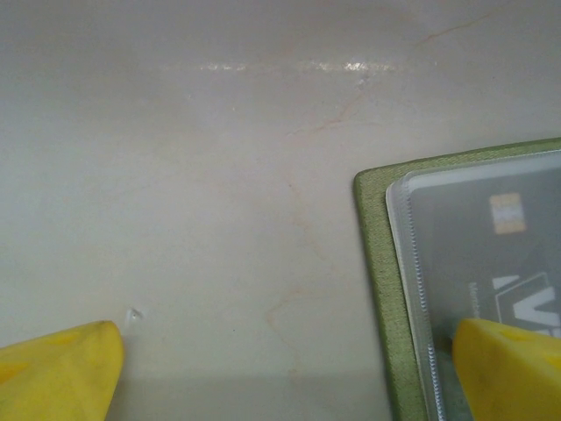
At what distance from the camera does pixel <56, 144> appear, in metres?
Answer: Close to 0.103 m.
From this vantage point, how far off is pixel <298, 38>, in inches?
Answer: That's 4.3 in.
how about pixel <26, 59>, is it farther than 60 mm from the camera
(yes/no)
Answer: Yes
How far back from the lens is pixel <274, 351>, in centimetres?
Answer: That's 9.9 cm.
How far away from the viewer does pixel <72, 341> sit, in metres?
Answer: I'd estimate 0.079 m.
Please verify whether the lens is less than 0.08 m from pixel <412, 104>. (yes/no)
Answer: No
